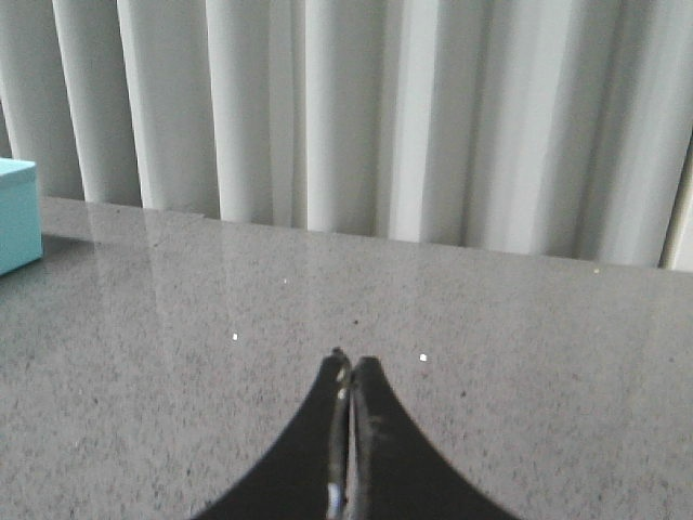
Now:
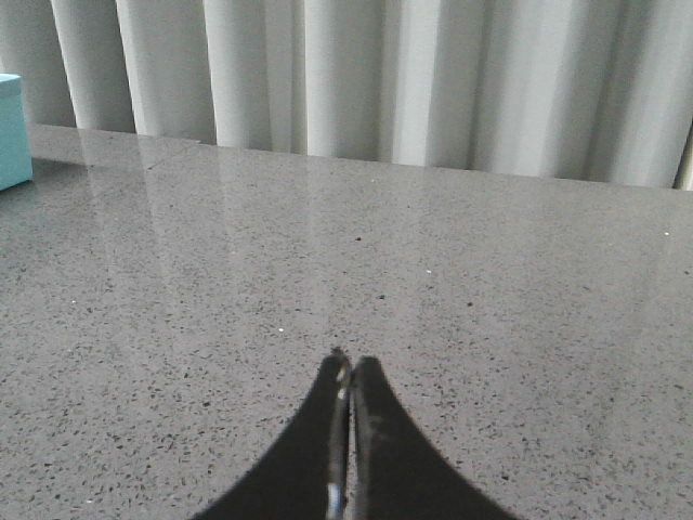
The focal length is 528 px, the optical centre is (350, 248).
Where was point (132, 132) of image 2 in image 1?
[138, 206]
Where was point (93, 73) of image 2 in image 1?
[104, 151]
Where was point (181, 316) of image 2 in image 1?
[183, 408]
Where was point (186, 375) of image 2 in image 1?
[188, 471]
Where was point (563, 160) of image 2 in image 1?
[553, 238]
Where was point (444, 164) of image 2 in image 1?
[438, 240]
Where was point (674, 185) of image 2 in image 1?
[659, 265]
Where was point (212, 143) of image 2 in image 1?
[216, 217]
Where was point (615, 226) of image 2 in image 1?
[603, 309]
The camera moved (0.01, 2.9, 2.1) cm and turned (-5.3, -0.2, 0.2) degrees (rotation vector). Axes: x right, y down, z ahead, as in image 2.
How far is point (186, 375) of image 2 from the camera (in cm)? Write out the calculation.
In image 1: (188, 471)
Lens distortion: small
With the camera's turn undone = (188, 471) rotated by (5.3, 0.2, -0.2) degrees = (196, 416)
Disparity in y = 416 − 375 = 41 px
Pixels from centre = 416 − 248 = 168 px
Depth = (focal length × move down − pixels from centre × move ahead) / disparity = (528 × 2.9 − 168 × 2.1) / 41 = (1531.2 − 352.8) / 41 = 1178.4 / 41 = 28.7 cm
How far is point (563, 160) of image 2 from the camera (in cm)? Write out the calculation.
In image 1: (553, 238)
Lens distortion: small
With the camera's turn undone = (553, 238) rotated by (5.3, 0.2, -0.2) degrees = (556, 188)
Disparity in y = 188 − 160 = 28 px
Pixels from centre = 188 − 248 = -60 px
Depth = (focal length × move down − pixels from centre × move ahead) / disparity = (528 × 2.9 − (-60) × 2.1) / 28 = (1531.2 − (-126)) / 28 = 1657.2 / 28 = 59.2 cm
